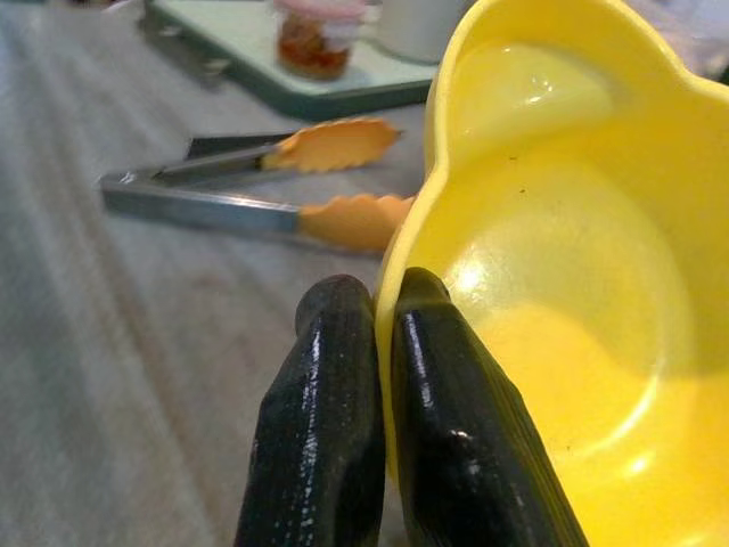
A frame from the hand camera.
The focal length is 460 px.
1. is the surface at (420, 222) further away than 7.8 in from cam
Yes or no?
no
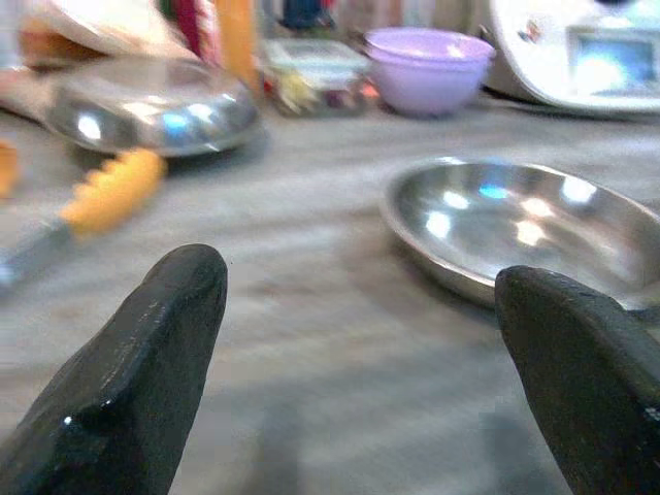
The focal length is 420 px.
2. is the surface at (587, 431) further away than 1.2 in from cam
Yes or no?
yes
